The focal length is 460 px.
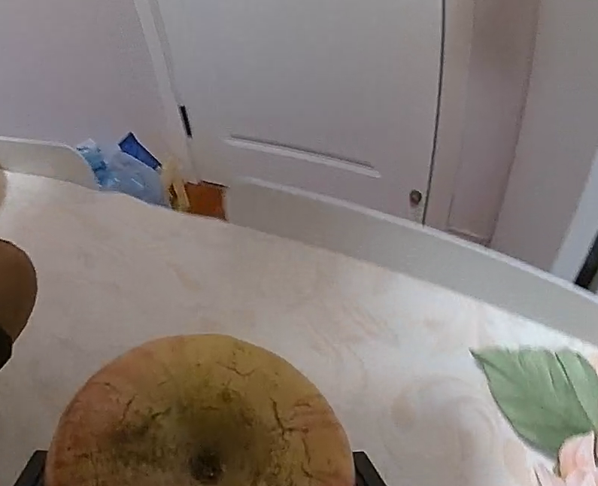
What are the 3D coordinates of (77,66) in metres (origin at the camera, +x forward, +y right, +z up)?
(1.025, -0.526, 0.479)

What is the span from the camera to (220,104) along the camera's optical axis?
1309mm

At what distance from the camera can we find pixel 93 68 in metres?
1.07

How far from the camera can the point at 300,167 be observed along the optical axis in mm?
1350

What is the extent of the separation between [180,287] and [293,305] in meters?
0.06

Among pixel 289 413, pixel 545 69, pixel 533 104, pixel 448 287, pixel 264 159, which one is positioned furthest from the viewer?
pixel 264 159

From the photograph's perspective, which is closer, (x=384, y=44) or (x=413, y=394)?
(x=413, y=394)

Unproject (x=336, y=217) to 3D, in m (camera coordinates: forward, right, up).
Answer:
(0.211, 0.017, 0.012)

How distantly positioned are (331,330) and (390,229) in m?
0.05

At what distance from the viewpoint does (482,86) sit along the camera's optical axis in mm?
935

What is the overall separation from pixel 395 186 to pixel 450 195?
15.5 centimetres

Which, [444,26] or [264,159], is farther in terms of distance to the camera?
[264,159]

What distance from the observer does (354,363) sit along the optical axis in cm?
18.7

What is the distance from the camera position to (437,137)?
42.49 inches

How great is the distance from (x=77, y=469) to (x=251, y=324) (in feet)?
0.45

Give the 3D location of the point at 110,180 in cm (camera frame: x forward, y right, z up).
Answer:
(91.5, -38.8, 14.4)

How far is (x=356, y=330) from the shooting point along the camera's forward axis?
7.82 inches

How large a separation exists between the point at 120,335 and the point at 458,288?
157 millimetres

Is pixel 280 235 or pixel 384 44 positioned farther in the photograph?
pixel 384 44

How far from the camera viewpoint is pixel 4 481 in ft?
0.47

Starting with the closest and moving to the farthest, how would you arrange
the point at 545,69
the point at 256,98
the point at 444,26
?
the point at 545,69, the point at 444,26, the point at 256,98

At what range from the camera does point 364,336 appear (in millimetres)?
196

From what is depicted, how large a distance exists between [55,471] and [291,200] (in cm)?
16.6
